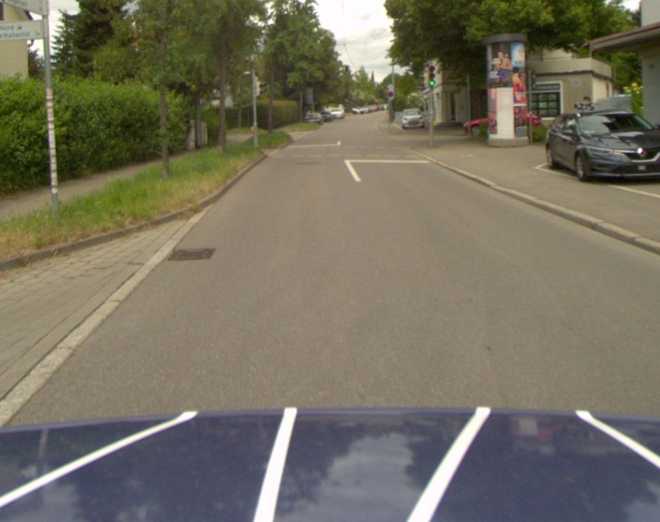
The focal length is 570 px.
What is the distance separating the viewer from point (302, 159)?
64.9ft

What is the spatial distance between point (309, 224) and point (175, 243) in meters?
2.11

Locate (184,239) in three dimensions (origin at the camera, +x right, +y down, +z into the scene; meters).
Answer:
(-2.04, -0.32, 7.95)

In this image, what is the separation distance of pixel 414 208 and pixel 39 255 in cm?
614

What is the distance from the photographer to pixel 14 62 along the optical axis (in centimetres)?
2318

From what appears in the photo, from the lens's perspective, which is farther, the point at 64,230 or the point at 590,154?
the point at 590,154

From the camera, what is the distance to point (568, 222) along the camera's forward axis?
29.3 ft

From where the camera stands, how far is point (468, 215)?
385 inches

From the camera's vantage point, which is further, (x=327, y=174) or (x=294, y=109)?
(x=294, y=109)

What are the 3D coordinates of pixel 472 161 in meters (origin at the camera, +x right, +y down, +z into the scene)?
(4.42, -3.14, 17.96)

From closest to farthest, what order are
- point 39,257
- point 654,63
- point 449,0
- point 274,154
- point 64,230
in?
point 39,257, point 64,230, point 654,63, point 449,0, point 274,154

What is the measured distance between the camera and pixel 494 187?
12538 millimetres

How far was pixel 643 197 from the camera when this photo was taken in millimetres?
10784

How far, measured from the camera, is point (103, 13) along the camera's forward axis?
29257 mm

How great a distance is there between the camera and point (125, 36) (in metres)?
25.1

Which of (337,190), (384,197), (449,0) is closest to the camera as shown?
(384,197)

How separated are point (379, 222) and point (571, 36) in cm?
1740

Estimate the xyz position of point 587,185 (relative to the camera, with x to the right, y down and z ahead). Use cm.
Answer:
(522, -161, 1201)

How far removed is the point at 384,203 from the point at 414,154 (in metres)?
11.3

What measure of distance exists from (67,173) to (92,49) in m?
19.9

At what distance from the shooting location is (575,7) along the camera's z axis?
21153 mm

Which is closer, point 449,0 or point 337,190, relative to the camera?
point 337,190

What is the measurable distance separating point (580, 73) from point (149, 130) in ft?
90.5
